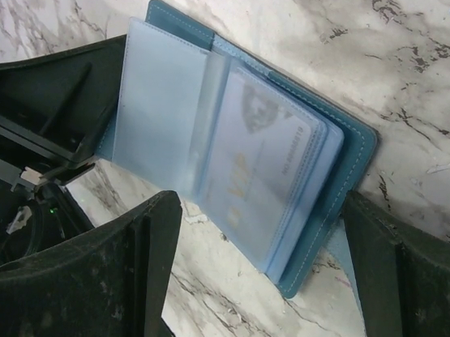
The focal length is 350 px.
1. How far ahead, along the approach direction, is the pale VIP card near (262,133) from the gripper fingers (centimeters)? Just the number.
3.1
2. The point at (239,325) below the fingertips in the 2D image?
yes
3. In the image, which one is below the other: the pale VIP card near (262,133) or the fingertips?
the fingertips
